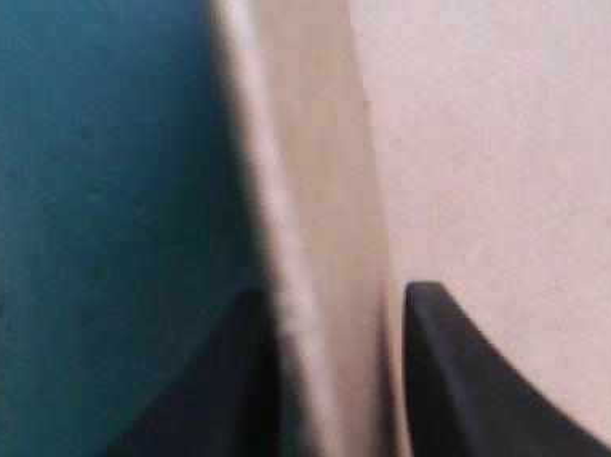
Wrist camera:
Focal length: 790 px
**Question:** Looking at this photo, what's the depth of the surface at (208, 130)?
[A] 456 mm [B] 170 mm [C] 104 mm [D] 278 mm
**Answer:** [B]

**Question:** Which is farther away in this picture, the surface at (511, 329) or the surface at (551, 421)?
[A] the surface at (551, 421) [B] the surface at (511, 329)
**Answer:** [B]

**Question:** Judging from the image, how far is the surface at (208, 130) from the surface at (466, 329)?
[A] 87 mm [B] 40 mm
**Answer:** [A]

